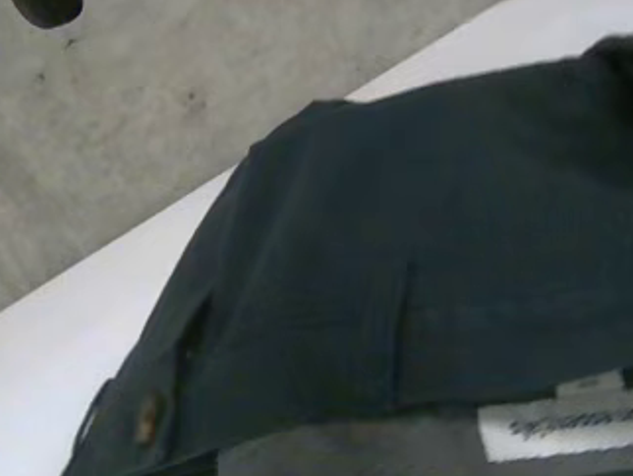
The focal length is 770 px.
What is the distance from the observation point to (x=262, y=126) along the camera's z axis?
76.7 centimetres

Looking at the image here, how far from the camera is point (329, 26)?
2.621 ft

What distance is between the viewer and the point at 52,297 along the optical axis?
628 millimetres

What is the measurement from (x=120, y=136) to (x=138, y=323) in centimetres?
23.2

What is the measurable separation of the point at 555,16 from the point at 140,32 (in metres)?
0.436

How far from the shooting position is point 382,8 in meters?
0.835

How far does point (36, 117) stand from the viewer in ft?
2.135

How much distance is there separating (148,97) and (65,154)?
0.091 meters

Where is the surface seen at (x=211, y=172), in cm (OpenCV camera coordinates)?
(-10.0, -6.4, 74.0)

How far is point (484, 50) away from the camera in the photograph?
79.6 centimetres

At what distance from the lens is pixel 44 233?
665mm

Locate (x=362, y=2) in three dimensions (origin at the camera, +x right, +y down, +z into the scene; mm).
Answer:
(50, -255, 819)

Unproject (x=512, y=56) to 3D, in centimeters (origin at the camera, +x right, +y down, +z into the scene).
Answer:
(19.4, -18.0, 74.8)

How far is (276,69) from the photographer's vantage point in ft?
2.527

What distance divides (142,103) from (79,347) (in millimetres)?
264

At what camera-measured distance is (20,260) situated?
657 millimetres

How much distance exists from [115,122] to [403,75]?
0.310 meters
